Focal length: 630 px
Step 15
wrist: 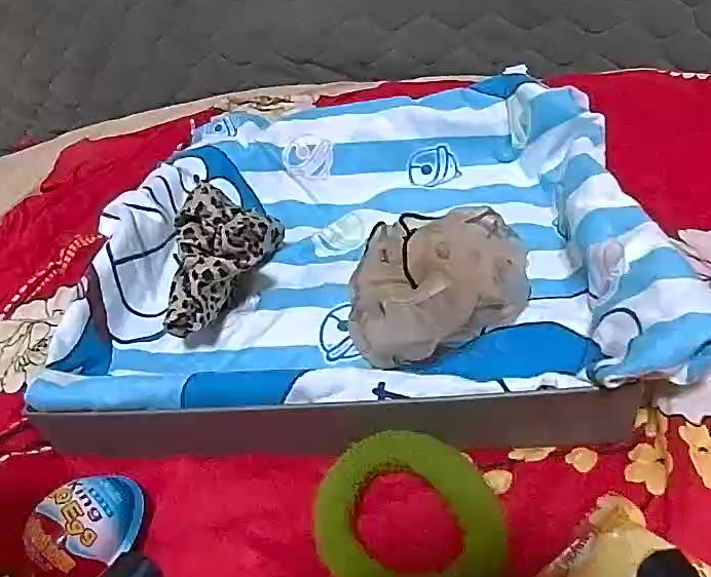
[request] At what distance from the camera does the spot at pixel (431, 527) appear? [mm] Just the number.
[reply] 232
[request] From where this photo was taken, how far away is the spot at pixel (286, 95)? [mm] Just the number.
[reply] 626
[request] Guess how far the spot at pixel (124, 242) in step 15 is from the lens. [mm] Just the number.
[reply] 379
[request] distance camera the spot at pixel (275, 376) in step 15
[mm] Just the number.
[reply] 264
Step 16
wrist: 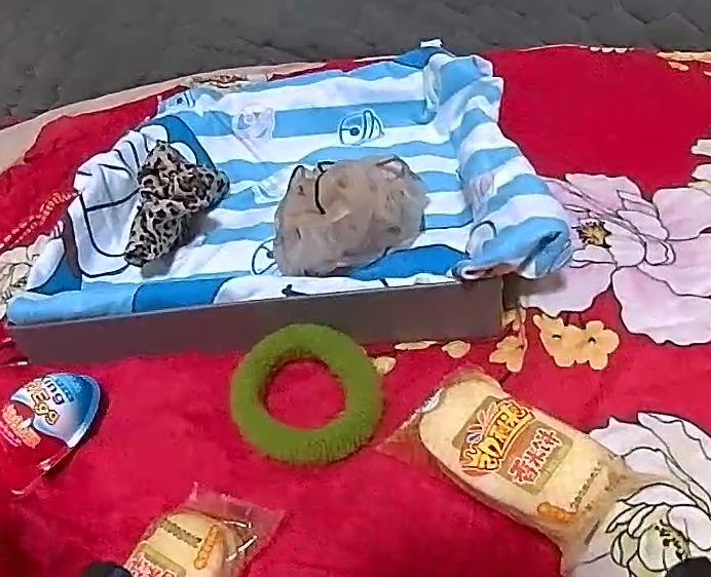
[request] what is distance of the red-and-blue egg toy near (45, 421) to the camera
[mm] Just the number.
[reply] 303
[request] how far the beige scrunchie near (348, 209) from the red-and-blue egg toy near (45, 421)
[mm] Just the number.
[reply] 201
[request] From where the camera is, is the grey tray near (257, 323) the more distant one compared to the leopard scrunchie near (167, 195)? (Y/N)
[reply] N.
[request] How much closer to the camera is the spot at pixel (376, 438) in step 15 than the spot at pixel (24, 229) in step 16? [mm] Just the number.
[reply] 227
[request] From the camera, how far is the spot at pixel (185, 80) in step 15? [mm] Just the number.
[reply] 684
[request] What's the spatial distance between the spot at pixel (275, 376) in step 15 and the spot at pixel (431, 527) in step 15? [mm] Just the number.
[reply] 90
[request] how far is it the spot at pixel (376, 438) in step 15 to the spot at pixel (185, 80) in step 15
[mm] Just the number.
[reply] 566
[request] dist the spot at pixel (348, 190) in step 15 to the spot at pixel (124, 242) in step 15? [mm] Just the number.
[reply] 153
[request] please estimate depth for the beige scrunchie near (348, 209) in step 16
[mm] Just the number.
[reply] 349
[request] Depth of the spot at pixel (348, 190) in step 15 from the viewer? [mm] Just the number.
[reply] 429
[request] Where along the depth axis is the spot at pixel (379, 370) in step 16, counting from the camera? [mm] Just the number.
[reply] 308
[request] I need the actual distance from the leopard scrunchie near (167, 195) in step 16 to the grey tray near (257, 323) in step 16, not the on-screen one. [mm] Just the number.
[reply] 150
